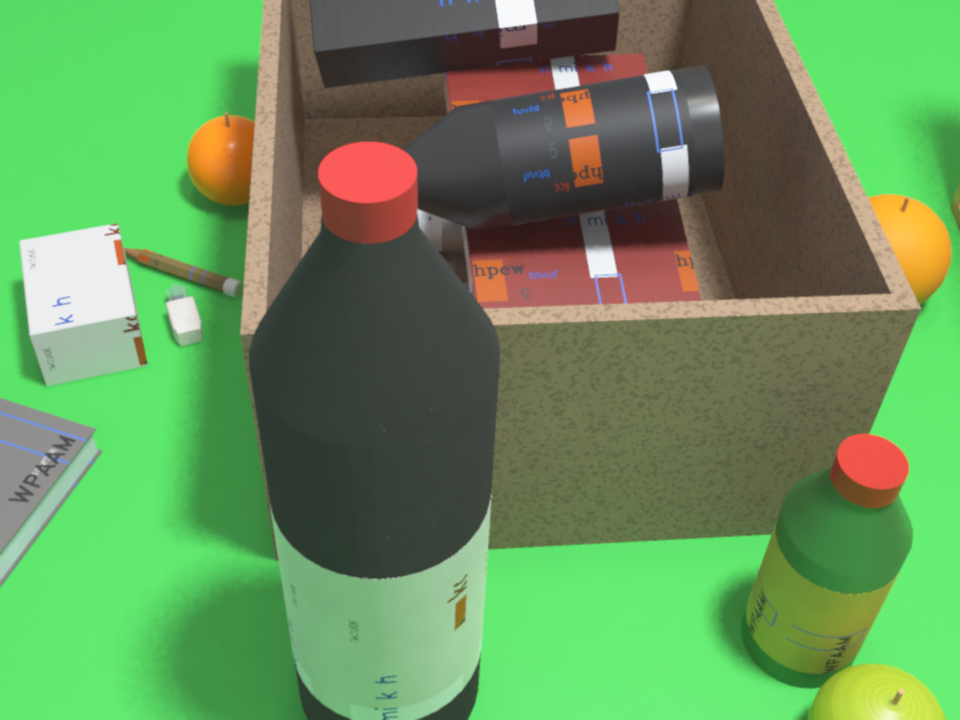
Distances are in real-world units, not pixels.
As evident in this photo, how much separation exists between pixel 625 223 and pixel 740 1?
17.5 cm

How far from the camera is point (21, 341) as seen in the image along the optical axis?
0.743m

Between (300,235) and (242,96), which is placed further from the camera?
(242,96)

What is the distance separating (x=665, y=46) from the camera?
0.886m

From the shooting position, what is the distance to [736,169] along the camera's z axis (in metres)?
0.773

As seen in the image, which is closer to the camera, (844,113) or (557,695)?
(557,695)

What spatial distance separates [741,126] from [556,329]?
294 millimetres

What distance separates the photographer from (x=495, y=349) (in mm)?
424

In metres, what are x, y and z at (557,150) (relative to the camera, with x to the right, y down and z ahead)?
(0.040, -0.107, 0.623)

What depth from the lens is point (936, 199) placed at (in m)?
0.869

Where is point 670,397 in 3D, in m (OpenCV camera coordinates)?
(0.090, 0.018, 0.571)

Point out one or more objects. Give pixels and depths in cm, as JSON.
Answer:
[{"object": "pencil", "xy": [186, 271], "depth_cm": 77.8}, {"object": "bottle", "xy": [572, 150], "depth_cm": 62.2}]

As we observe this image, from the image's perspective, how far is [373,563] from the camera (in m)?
0.445

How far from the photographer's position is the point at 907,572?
0.648 metres

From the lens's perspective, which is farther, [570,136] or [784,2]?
[784,2]

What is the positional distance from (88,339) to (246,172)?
6.56 inches

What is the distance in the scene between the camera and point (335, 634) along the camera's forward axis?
488mm

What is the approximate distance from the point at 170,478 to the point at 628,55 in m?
0.376
